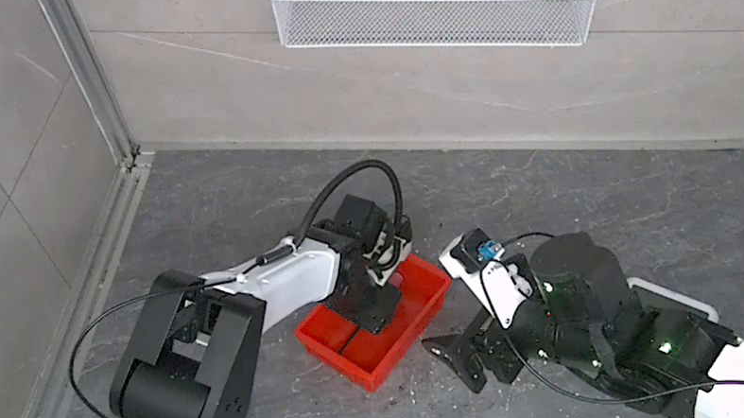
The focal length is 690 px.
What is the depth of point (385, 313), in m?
0.902
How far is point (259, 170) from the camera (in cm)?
120.3
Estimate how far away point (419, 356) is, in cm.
97.6
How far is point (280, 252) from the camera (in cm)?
65.8
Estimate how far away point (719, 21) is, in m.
1.074
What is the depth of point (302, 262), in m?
0.677
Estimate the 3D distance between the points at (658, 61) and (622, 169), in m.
0.193
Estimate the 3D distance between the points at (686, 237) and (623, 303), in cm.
60.1
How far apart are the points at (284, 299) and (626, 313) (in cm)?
30.5
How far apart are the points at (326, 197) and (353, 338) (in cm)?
28.6
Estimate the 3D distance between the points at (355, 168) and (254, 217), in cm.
36.8
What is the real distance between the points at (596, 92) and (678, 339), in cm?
71.4
